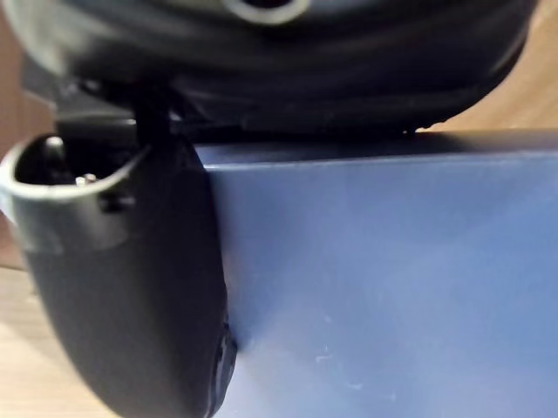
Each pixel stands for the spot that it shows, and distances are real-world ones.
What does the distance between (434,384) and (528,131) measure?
7.8 centimetres

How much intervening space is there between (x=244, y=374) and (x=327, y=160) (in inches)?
3.03

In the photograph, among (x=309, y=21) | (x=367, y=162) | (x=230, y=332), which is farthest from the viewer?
(x=230, y=332)

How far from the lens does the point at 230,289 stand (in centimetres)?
7.9

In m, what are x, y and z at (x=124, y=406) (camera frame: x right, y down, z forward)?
(-0.040, 0.049, 0.065)

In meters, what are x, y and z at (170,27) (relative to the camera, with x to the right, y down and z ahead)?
(-0.016, -0.026, 0.038)

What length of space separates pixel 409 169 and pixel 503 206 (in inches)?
0.92

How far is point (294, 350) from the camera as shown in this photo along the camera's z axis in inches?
3.27

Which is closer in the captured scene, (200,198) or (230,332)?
(200,198)

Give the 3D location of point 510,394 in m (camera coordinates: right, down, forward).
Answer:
(0.073, 0.059, 0.082)

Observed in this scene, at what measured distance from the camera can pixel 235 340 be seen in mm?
85

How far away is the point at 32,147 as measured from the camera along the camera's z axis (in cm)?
5.0

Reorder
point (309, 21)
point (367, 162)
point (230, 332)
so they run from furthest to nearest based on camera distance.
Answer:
point (230, 332) > point (367, 162) > point (309, 21)

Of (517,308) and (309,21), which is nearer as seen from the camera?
(309,21)

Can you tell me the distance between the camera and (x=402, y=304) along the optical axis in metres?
0.07

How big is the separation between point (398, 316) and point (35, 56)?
100 millimetres

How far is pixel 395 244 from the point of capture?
6.8cm

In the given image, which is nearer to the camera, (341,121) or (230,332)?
(341,121)

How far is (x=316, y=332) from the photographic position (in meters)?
0.08

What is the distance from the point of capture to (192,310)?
63 mm

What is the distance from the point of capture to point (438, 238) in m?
0.07

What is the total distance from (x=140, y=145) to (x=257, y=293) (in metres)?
0.05
